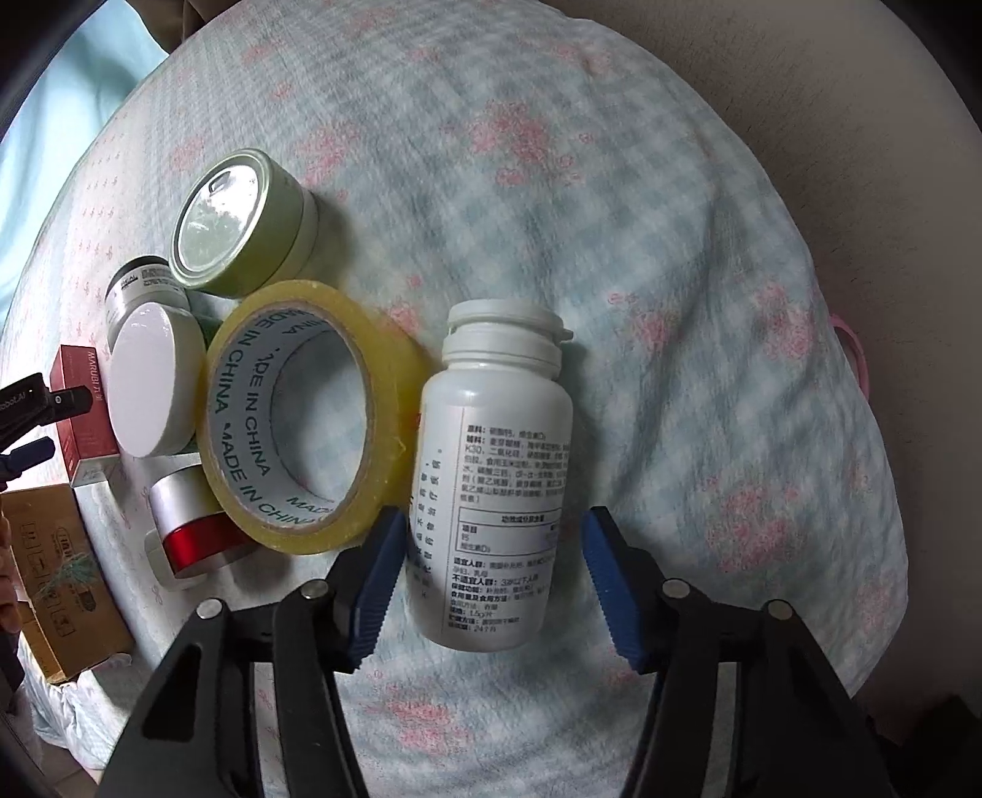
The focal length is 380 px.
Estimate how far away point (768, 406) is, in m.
0.134
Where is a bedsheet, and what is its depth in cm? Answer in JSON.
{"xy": [475, 148], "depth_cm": 14.1}
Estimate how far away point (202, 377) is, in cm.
12.3
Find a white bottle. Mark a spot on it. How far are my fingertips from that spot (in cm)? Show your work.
Where the fingertips would meet: pixel (494, 523), depth: about 12.9 cm
White bottle: pixel (492, 453), depth: about 10.3 cm
Forward = object depth - fingertip depth = 10.3 - 12.9 = -2.6 cm
Right of the fingertips: about -0.1 cm
Down from the fingertips: about -2.7 cm
Total distance = sqrt(forward^2 + right^2 + down^2) = sqrt((-2.6)^2 + (-0.1)^2 + (-2.7)^2) = 3.7 cm
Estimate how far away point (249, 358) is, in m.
0.135
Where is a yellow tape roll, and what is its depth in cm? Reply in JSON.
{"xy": [281, 317], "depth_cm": 12.6}
